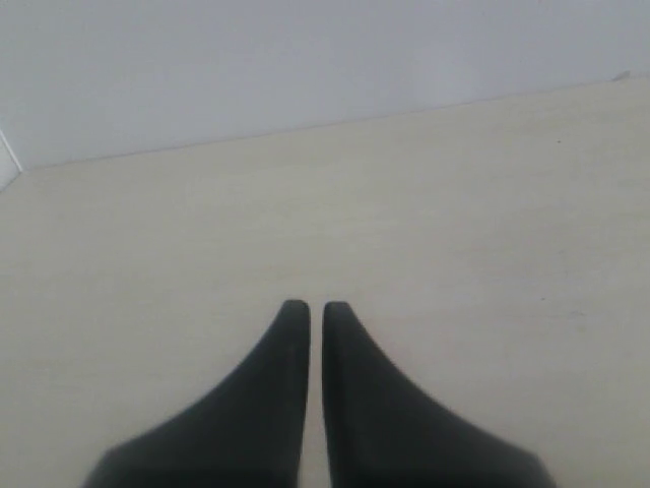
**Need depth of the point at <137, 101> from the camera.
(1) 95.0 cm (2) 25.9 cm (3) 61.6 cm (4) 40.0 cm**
3

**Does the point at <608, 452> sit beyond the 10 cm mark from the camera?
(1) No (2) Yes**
2

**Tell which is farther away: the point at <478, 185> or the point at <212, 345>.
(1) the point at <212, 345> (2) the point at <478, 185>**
2

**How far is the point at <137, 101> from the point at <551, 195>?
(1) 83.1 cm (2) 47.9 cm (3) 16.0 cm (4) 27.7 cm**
2

